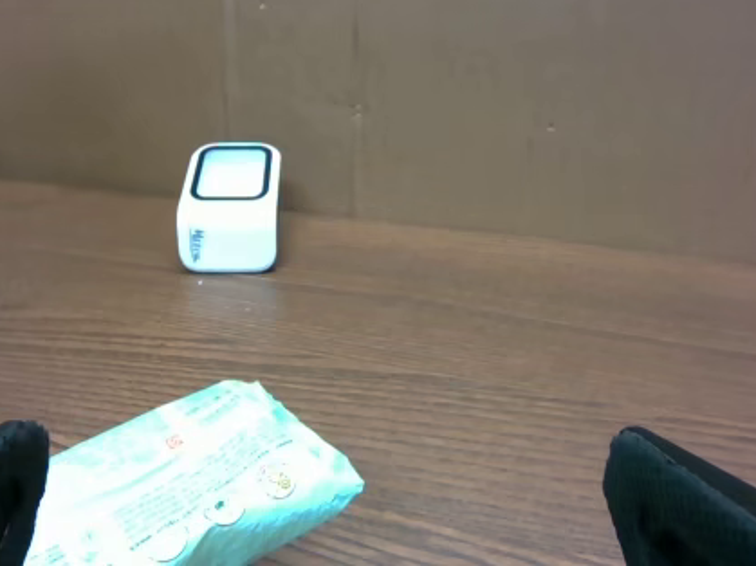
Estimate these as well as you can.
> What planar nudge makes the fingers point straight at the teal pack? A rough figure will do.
Left 4 centimetres / down 8 centimetres
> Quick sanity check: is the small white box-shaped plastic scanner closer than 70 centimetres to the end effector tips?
Yes
